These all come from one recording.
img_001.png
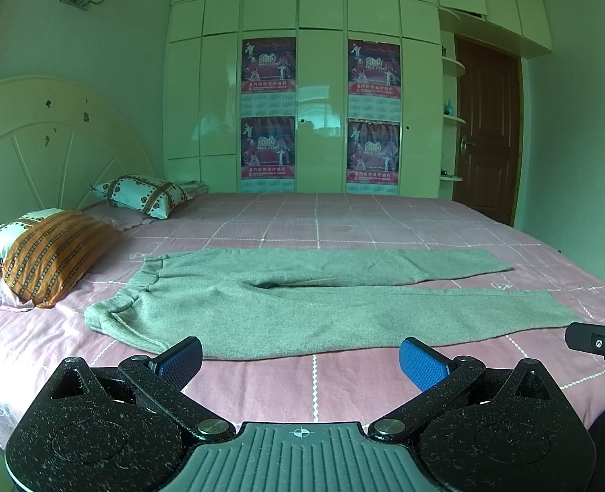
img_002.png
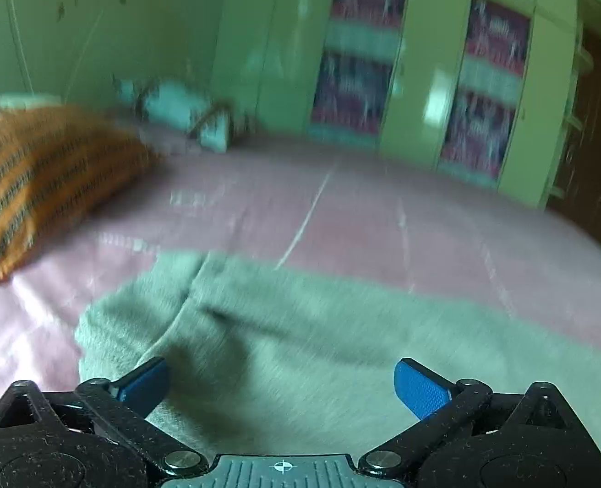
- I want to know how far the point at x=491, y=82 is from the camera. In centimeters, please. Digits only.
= 147.2
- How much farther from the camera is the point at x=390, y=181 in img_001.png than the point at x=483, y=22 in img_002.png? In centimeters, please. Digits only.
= 63.6
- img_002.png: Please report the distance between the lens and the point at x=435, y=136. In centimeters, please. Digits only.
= 174.0
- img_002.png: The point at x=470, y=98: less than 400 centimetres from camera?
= yes
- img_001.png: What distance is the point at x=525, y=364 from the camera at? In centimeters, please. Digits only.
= 7.1
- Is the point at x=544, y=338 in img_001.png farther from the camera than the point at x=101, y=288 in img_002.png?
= yes
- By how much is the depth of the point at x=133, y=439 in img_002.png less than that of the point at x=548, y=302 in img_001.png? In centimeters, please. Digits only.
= 35.4
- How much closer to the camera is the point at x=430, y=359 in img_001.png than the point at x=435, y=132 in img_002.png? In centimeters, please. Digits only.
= 163.5
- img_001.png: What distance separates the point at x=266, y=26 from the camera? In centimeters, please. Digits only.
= 163.5
